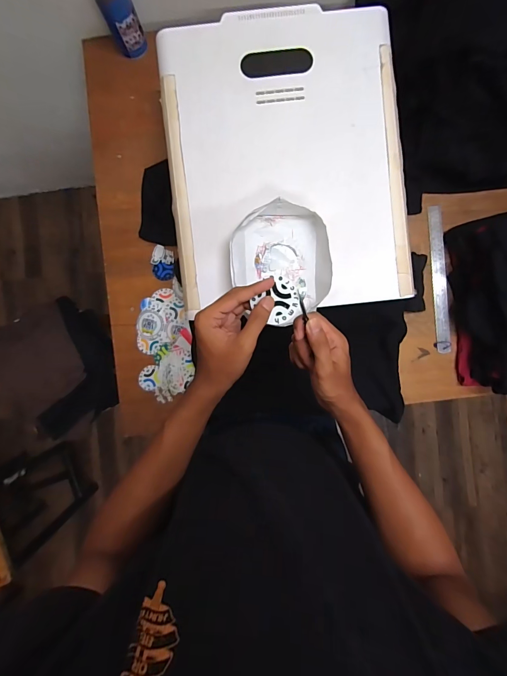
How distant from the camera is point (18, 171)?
1443 mm

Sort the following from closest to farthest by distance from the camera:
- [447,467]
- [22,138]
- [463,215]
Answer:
1. [463,215]
2. [22,138]
3. [447,467]

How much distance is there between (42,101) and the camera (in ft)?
4.41

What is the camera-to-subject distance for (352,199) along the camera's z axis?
0.55 m

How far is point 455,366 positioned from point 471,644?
57.9 centimetres

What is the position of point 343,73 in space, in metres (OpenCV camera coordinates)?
(0.155, -0.453, 0.532)

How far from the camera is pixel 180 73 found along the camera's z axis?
1.787ft

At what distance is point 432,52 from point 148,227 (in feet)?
2.03

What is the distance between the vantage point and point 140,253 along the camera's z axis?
2.365 feet

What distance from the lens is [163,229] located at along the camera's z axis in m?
0.72

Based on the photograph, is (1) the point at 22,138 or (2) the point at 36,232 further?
(2) the point at 36,232

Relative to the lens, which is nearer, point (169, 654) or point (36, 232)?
point (169, 654)

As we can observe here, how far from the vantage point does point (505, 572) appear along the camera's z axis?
1.54 meters

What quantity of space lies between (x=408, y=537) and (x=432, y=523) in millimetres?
33

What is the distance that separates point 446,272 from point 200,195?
1.808 feet

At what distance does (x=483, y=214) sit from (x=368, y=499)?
26.08 inches

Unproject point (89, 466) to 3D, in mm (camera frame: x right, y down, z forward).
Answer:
(-697, 541, 1443)

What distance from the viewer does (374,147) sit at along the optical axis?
54.2 centimetres

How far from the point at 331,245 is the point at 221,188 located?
0.21 meters

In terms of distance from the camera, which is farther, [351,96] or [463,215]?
[463,215]

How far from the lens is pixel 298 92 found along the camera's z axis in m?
0.54

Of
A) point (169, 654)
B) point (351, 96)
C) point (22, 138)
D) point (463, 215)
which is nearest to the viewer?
point (169, 654)

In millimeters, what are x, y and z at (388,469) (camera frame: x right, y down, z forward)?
(169, 162, 414)
